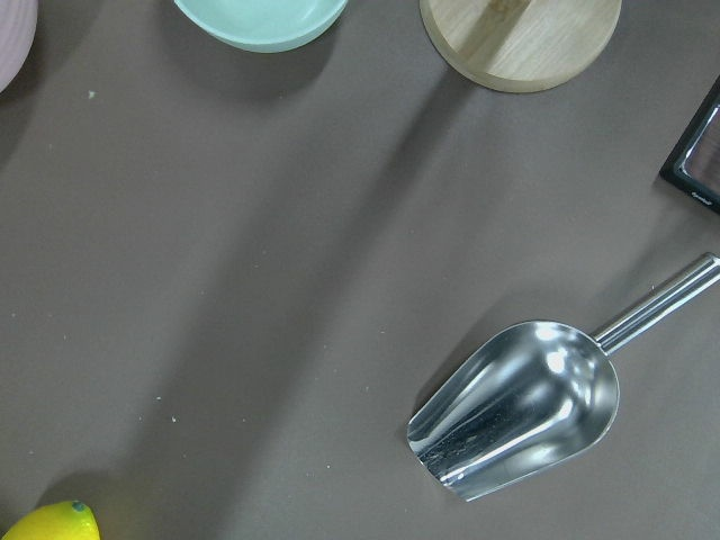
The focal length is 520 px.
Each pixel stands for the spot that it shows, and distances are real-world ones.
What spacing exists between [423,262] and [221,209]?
154 millimetres

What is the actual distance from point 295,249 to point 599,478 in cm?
27.8

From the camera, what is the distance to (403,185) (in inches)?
15.09

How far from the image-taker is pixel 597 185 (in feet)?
1.26

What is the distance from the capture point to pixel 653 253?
38.3 cm

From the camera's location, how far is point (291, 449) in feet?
1.24

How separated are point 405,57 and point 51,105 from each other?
264mm

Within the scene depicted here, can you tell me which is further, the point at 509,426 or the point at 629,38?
the point at 629,38

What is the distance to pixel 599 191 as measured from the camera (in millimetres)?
384

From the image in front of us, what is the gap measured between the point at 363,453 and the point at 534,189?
23.1 centimetres

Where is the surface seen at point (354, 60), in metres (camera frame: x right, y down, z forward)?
(-0.005, -0.154, 0.386)

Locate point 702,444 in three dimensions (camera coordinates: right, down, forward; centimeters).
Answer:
(25.0, 13.0, 38.0)

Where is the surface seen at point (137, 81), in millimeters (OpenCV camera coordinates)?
(-165, -138, 384)

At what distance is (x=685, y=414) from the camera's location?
38.1cm

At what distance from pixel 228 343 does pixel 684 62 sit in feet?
1.30

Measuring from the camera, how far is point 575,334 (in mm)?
340

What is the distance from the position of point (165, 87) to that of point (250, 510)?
31.6 centimetres

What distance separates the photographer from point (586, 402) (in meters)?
0.35

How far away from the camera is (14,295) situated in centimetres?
38.0
